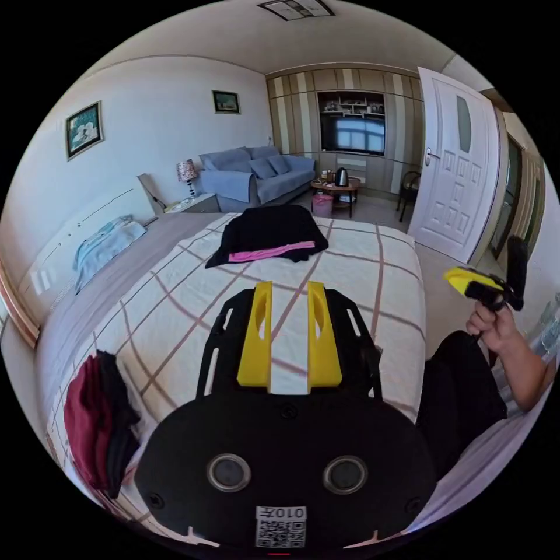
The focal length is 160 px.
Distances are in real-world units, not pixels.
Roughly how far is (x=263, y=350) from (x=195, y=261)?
2.060 feet

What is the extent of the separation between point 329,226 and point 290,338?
49.9cm

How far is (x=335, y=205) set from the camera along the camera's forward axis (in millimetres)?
2017

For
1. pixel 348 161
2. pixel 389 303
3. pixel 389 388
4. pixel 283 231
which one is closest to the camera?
pixel 389 388

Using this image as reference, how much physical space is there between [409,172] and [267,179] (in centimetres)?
259.4

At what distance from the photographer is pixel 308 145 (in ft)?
8.623

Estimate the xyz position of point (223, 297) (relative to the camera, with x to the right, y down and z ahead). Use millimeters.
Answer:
(-158, 30, 431)

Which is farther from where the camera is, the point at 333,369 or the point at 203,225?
the point at 203,225

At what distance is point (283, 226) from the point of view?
571 millimetres

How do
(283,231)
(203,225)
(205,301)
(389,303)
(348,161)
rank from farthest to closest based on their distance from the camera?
(348,161), (203,225), (283,231), (205,301), (389,303)

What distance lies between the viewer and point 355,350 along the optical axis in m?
0.073

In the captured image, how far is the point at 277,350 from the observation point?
1.006 ft

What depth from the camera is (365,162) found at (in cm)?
241.1

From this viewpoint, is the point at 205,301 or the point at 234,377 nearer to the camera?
the point at 234,377

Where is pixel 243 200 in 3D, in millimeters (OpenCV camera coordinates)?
(-428, -957, 1671)

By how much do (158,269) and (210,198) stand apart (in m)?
1.579

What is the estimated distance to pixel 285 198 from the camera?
2.218 metres

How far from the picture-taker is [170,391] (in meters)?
0.253

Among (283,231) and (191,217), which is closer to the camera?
(283,231)

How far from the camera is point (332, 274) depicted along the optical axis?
1.440 feet

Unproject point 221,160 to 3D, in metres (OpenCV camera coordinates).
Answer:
(-0.824, -1.728, 1.778)

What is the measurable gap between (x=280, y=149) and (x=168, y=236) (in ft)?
11.338

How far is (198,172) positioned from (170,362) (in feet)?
7.668
